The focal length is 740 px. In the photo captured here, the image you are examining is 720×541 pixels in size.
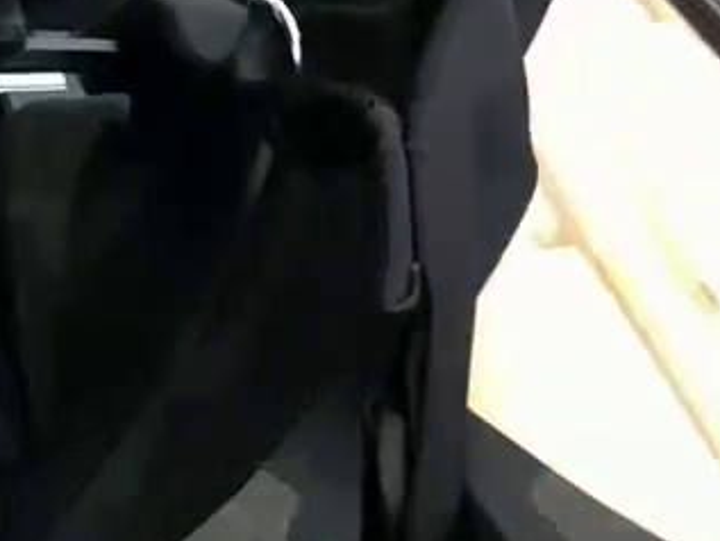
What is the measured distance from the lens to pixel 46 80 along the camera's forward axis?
0.536 ft

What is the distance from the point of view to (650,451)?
0.313m

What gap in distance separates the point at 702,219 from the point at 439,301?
1.233 ft

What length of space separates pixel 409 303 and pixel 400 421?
0.015m

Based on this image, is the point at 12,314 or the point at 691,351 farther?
the point at 691,351

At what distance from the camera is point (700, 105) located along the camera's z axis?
49.5cm

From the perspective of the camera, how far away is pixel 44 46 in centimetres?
15.8

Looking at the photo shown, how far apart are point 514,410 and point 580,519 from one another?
25.1 centimetres

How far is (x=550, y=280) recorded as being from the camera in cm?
36.2

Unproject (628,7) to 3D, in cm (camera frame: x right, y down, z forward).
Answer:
(19.6, -19.2, 55.7)

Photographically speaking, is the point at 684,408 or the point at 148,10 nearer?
the point at 148,10

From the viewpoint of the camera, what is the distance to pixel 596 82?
1.578ft

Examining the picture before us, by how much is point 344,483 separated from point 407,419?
0.018m

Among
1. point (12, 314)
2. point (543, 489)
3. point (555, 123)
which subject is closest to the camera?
point (543, 489)

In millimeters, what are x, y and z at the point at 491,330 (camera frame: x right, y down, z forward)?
(58, 27, 333)

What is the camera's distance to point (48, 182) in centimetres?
16.1

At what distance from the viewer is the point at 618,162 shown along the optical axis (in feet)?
1.425

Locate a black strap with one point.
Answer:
[446,264]
